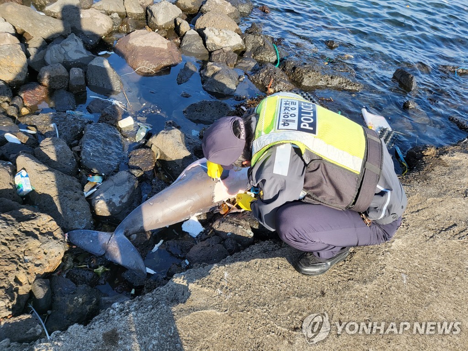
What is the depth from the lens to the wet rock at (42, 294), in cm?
309.4
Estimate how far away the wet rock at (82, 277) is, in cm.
363.3
